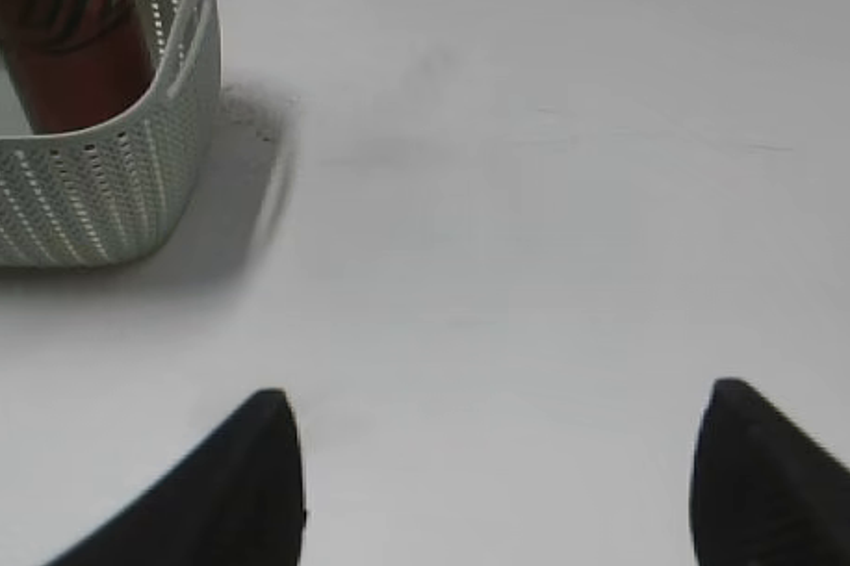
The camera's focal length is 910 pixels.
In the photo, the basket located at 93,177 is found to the left of the gripper.
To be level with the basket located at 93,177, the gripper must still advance 8.5in.
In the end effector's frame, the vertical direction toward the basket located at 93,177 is down.
